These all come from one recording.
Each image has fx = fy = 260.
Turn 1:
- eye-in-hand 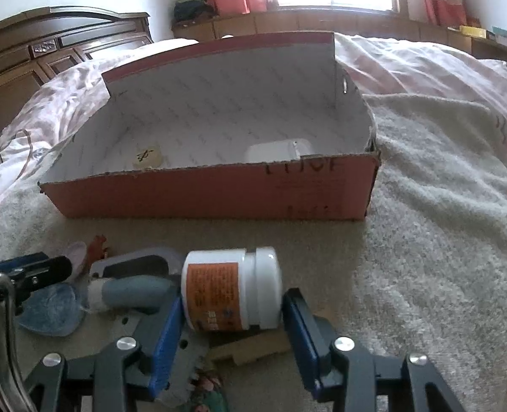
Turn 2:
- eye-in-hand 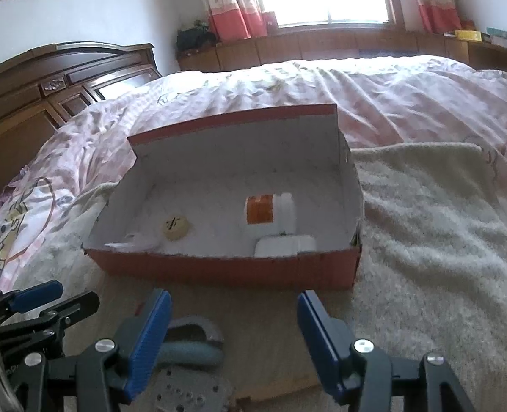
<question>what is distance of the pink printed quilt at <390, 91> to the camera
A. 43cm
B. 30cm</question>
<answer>A.</answer>
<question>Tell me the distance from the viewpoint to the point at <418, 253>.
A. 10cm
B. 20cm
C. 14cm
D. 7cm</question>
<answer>B.</answer>
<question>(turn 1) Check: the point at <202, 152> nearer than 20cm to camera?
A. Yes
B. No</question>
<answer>B.</answer>
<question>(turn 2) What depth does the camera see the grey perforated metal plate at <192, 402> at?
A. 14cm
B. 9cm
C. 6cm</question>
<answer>A.</answer>
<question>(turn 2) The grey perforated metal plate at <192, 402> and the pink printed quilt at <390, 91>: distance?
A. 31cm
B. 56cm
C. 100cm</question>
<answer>B.</answer>
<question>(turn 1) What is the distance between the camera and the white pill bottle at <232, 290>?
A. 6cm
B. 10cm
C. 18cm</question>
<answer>B.</answer>
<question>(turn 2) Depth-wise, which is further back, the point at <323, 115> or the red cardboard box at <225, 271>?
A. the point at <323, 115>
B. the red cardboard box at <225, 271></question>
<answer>A.</answer>
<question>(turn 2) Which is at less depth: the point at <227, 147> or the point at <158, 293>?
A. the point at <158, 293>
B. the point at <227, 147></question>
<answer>A.</answer>
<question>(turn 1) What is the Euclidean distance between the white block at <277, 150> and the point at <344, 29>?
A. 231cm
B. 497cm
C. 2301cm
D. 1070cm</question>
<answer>A.</answer>
